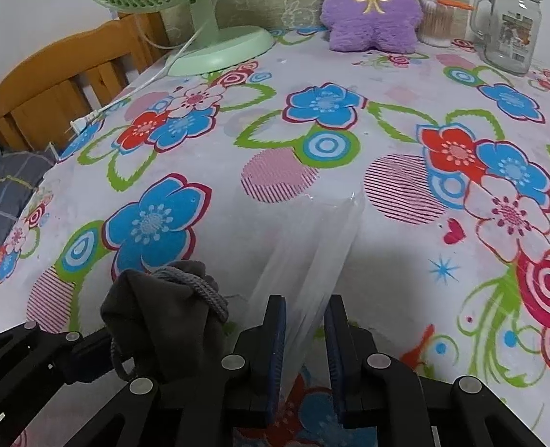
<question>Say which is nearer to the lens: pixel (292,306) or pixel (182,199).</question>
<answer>pixel (292,306)</answer>
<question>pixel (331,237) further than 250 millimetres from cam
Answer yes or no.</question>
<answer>no</answer>
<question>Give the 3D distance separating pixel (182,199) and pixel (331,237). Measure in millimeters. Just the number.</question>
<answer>108</answer>
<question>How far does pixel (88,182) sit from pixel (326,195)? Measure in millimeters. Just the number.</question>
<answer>225</answer>
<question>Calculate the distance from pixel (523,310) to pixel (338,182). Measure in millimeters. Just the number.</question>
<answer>139</answer>
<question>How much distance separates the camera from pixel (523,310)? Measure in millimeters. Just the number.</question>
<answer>112</answer>
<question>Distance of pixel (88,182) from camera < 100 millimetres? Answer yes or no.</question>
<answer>no</answer>
